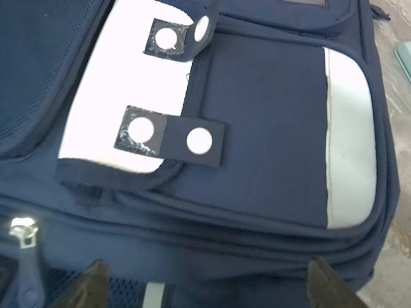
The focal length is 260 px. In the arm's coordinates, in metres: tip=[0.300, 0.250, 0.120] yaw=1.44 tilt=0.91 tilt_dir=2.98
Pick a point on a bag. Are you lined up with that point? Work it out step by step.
Bag: pixel (253, 118)
Where the gripper would land if lowered straight down: (200, 266)
Error right in the image: about 0.032 m
Error up in the image: about 0.075 m
Image right, in the arm's axes = (cos(yaw), sin(yaw)) = (cos(1.44), sin(1.44)) = (0.130, 0.991)
Image up, in the arm's axes = (-sin(yaw), cos(yaw)) = (-0.991, 0.130)
Move = error right * image right + error up * image up = 0.032 * (0.130, 0.991) + 0.075 * (-0.991, 0.130) = (-0.070, 0.041) m
Target = tip + move = (0.300, 0.250) + (-0.070, 0.041) = (0.230, 0.291) m
Distance to move = sqrt((-0.070)^2 + 0.041^2) = 0.081 m
Lined up (within 0.02 m)? 0.081 >= 0.02, so no
